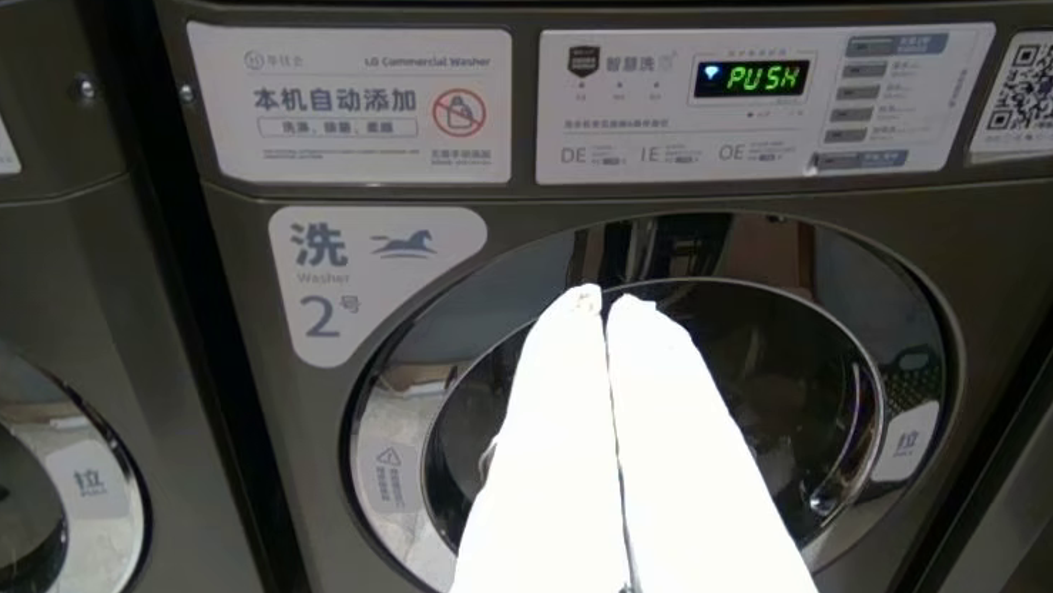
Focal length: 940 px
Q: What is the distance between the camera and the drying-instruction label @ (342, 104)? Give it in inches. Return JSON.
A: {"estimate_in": 22.5}
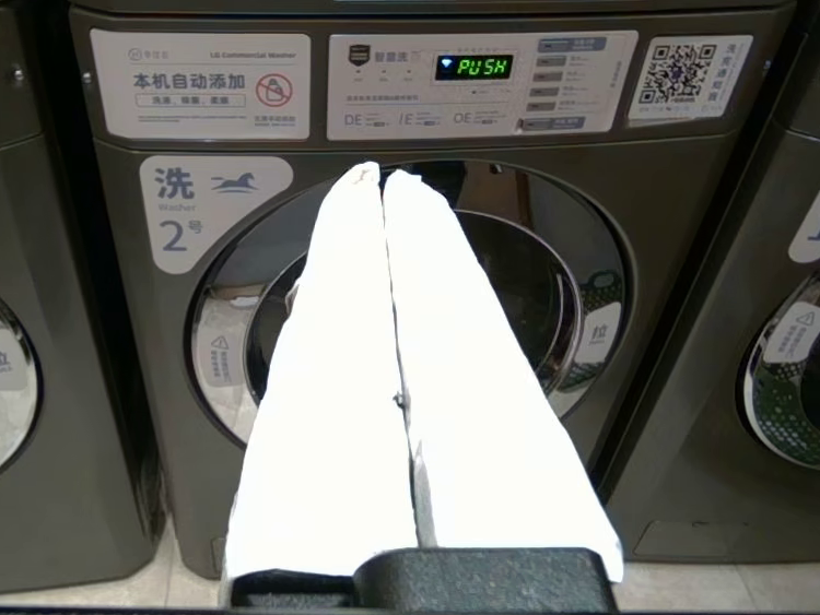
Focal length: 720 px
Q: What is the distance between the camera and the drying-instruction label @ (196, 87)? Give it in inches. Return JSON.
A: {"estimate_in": 25.3}
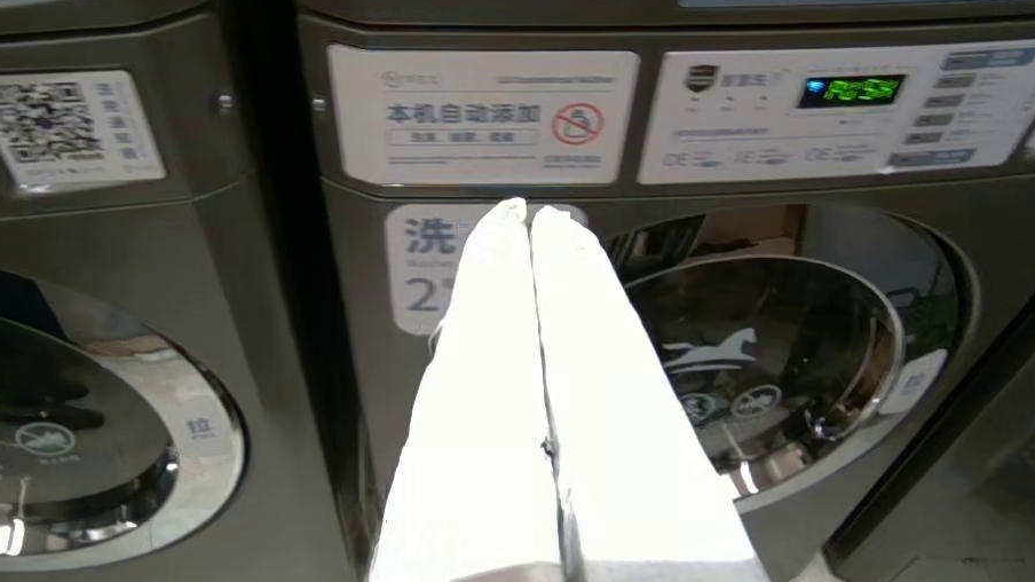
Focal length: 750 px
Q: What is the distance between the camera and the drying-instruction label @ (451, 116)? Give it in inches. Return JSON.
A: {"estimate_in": 19.3}
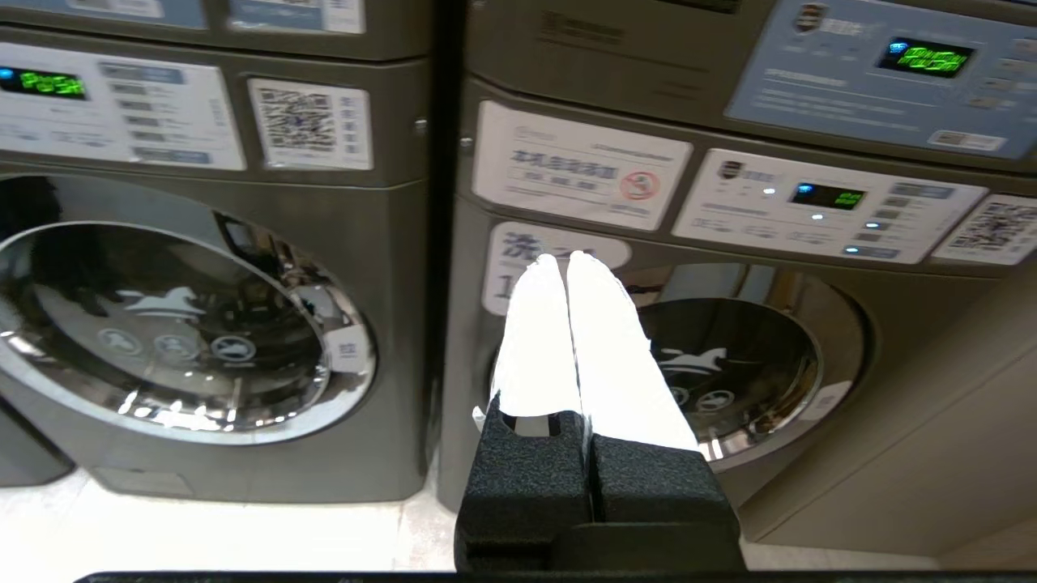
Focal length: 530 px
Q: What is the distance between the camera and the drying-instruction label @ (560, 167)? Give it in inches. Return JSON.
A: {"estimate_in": 19.6}
